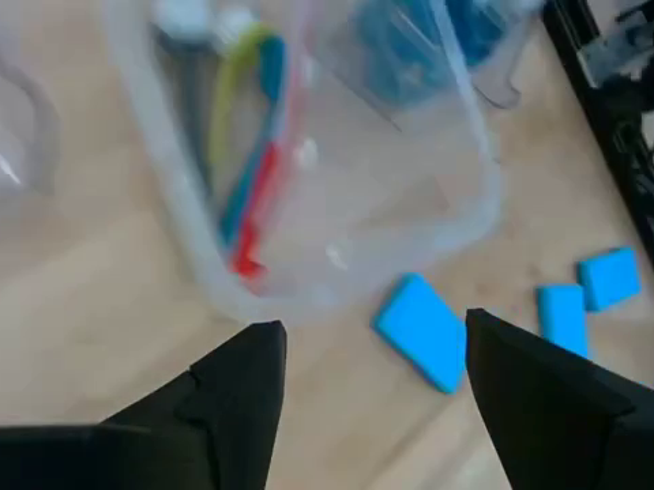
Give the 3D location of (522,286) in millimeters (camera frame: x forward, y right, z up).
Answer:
(482, 215, -46)

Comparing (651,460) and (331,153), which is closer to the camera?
(651,460)

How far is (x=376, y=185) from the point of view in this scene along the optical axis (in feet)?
1.334

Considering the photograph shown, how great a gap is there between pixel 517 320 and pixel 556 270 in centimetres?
9.1

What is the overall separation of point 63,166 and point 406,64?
0.848 feet

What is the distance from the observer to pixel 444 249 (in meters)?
0.244

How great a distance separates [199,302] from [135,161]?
4.36 inches

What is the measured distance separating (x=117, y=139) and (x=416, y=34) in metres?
0.218

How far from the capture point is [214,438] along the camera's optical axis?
0.061 m

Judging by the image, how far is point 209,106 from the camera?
33.3 centimetres

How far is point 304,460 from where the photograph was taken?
0.345m

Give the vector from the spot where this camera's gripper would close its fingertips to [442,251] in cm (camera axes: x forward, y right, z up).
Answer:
(13.4, 5.3, 1.7)

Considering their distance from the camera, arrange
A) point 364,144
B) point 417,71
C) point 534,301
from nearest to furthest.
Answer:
point 417,71 < point 364,144 < point 534,301

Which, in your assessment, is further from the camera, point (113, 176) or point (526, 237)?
point (526, 237)

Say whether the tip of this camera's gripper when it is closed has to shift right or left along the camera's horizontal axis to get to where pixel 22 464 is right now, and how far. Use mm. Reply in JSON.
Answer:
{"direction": "left", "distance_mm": 36}

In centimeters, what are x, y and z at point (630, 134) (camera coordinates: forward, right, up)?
(57.5, 39.9, 14.6)

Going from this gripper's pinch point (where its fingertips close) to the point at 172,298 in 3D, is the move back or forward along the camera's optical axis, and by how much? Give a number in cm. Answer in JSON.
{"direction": "forward", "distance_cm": 20.4}

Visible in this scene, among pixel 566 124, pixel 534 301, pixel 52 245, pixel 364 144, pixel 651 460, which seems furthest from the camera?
pixel 566 124

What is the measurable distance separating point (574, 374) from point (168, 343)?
28.7cm

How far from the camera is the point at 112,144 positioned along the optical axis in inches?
12.08

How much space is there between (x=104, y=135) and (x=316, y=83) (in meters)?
0.180

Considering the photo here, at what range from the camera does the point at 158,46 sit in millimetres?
325

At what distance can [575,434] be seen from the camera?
0.064 m

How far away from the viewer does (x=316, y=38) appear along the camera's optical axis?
0.381m

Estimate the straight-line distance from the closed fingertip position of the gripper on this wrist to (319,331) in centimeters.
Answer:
26.0

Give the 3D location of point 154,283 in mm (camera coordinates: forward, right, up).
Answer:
(309, -121, -27)

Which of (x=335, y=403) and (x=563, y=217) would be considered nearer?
(x=335, y=403)
